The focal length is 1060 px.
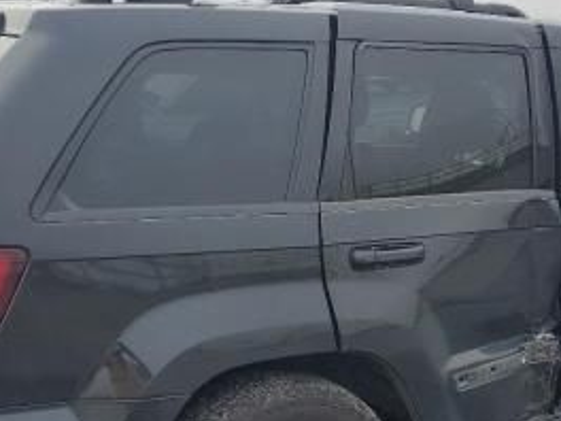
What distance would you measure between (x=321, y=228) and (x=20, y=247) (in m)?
0.84

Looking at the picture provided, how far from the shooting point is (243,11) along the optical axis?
3.10 meters

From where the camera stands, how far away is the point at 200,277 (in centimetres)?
286

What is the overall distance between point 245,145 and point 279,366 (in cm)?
65

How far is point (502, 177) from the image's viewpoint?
11.4 feet

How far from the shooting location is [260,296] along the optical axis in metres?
2.93

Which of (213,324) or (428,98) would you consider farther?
(428,98)

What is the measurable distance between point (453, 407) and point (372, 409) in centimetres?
26

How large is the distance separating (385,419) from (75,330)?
1183mm

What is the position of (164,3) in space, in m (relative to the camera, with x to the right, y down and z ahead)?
(-0.33, -0.59, 3.16)

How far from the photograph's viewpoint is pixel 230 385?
302cm

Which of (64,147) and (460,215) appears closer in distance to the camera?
(64,147)

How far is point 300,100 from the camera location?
312 centimetres

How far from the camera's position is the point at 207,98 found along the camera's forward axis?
9.91 feet

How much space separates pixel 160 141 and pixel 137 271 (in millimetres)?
372

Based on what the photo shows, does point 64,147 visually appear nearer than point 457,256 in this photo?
Yes

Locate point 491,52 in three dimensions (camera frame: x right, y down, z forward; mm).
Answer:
(705, -526, 3535)

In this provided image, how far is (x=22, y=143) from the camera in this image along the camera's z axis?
2.74m

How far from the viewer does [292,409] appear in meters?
3.00

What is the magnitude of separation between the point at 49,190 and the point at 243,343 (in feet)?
2.13

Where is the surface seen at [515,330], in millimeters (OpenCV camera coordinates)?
(787, 401, 3491)
